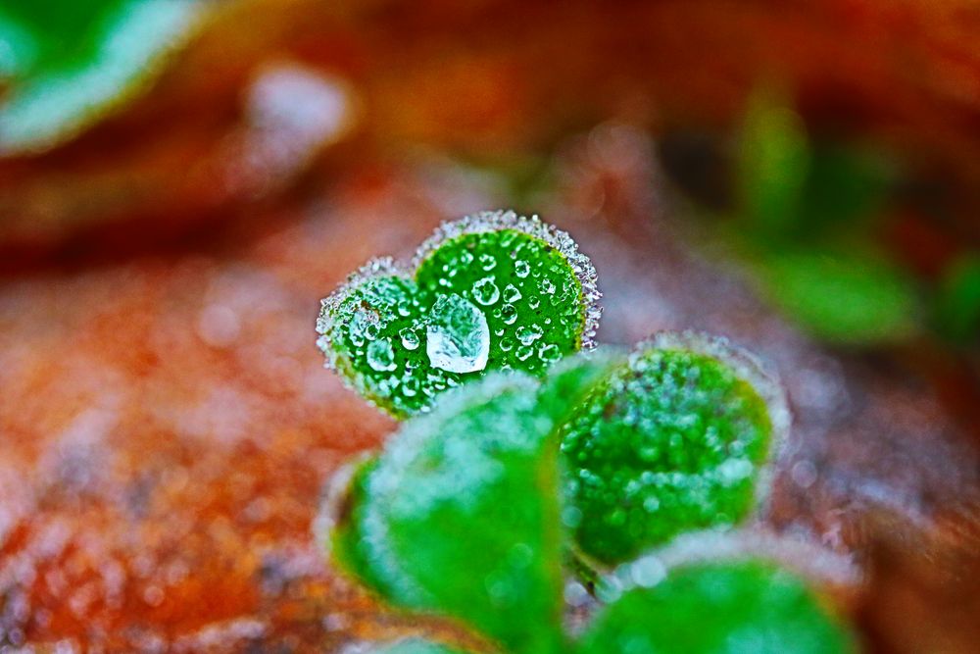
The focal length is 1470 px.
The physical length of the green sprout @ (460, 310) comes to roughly 0.4 inches.
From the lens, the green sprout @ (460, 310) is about 2.1 inches away.
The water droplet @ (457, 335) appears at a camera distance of 2.1 inches.
